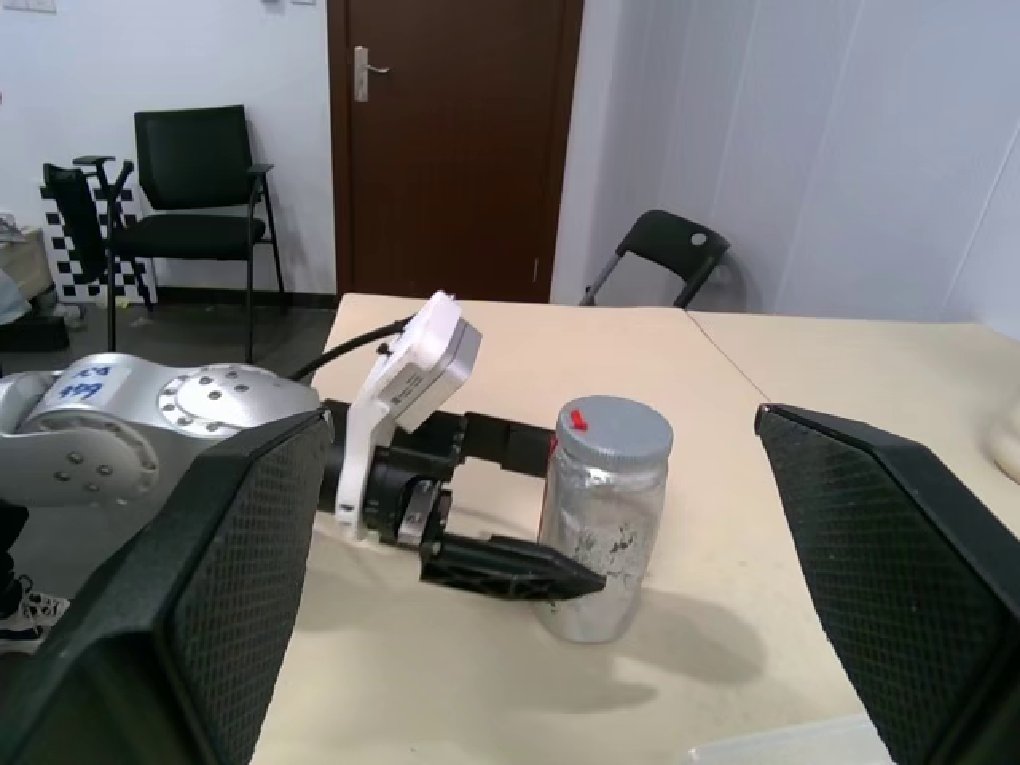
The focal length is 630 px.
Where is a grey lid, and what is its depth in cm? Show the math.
Pixel: (628, 434)
Endpoints: (557, 432), (671, 432)
Apparent span = 671 - 557 = 114 px
Real span ~ 4.9 cm
Depth = focal length * real span / apparent span = 630 * 4.9 / 114 = 27.1 cm
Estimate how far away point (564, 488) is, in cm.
26.5
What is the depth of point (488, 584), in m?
0.252
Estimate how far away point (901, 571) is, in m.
0.068
